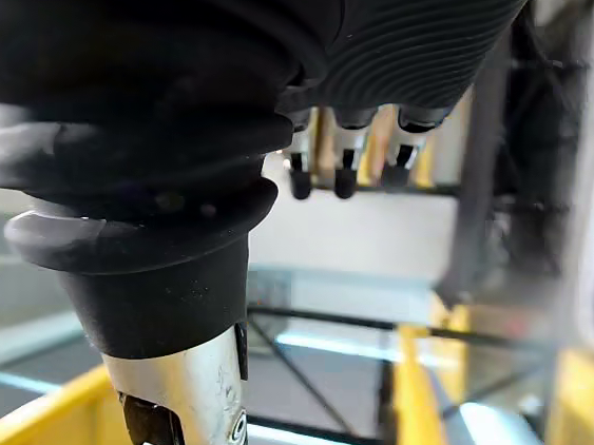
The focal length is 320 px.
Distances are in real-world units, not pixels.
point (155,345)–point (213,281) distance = 0.017m
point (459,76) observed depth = 0.080m
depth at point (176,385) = 0.069m
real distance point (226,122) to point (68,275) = 0.039m
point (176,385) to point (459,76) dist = 0.099m
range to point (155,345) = 0.065m
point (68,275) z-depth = 0.057m
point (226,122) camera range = 0.055m
